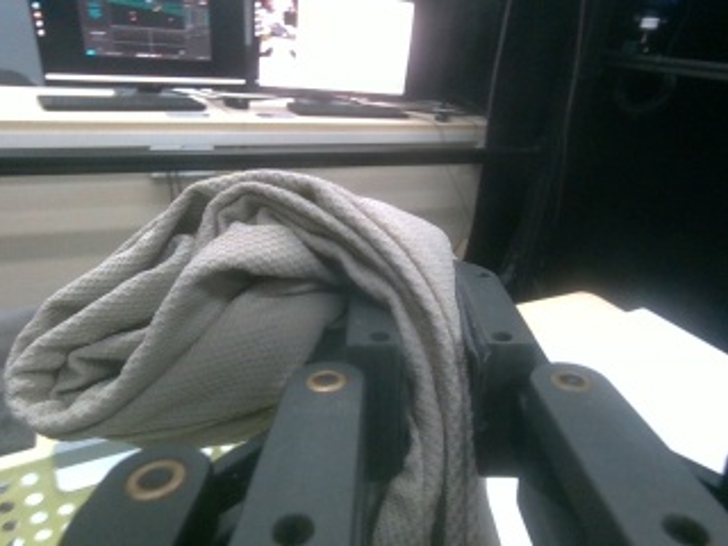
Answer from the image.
> Camera-to-surface at (551,258) range in metres? Tell me briefly.
Maybe 1.68 m.
> How far does the surface at (208,324) lie from the point of view of this shot in metres? Tell me briefly.
Close to 0.09 m.
> If you stretched a string from the surface at (208,324) straight to the surface at (328,401), how long would it be in metres? Tell me briefly.
About 0.04 m.
> I'd like the distance from the camera to the surface at (328,401). In metres, please. Answer in a sentence.
The surface at (328,401) sits about 0.07 m away.
> Camera distance of the surface at (303,139) in metres? Answer in a sentence.
The surface at (303,139) sits about 1.52 m away.
> Depth to the surface at (419,162), please. In metres, please. Tell me briefly.
Maybe 1.38 m.
